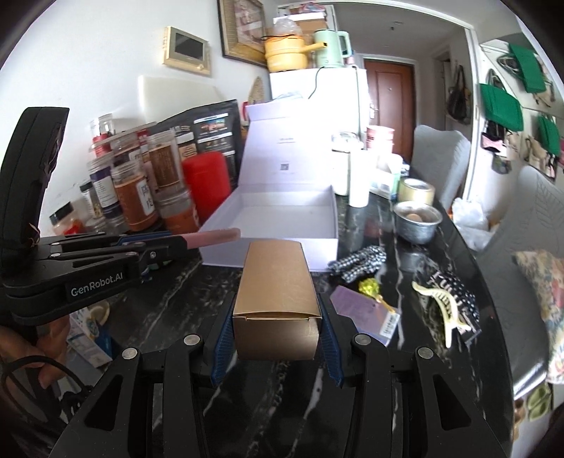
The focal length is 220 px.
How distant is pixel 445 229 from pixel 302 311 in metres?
0.45

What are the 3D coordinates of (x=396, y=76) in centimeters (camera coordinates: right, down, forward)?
(200.8, -275.3, 245.1)

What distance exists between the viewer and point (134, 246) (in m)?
0.12

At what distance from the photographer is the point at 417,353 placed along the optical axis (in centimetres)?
6.1

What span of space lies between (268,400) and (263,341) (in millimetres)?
127

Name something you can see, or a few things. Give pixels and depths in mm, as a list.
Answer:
- gold carton (276, 299): 107 mm
- purple card (360, 310): 233 mm
- desk (329, 420): 146 mm
- checkered cloth (360, 261): 298 mm

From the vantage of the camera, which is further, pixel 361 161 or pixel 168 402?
pixel 361 161

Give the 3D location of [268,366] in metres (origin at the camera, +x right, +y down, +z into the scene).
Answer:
(-0.009, 0.134, 0.202)

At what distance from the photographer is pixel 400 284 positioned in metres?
0.27

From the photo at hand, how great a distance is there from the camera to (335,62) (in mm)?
794

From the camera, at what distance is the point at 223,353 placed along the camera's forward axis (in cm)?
7.7

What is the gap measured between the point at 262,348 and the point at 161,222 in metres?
0.33

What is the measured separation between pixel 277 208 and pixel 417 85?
3774 mm

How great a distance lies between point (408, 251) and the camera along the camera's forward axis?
331mm

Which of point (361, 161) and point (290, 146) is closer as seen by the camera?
point (361, 161)

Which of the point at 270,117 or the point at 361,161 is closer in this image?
the point at 361,161

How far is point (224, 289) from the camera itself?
0.30 meters

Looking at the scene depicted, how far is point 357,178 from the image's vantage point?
0.45 metres
